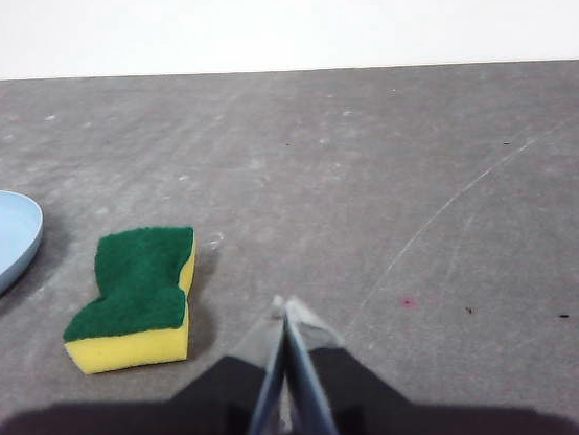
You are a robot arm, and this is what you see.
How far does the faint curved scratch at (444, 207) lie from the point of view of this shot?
38.6 centimeters.
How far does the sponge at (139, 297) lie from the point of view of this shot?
27.6 centimeters.
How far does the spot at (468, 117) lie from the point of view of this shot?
53.5 centimeters.
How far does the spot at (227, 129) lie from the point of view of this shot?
57.5 centimeters.
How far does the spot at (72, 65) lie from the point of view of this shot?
82.7 centimeters.
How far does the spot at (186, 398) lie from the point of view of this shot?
7.9 centimeters.
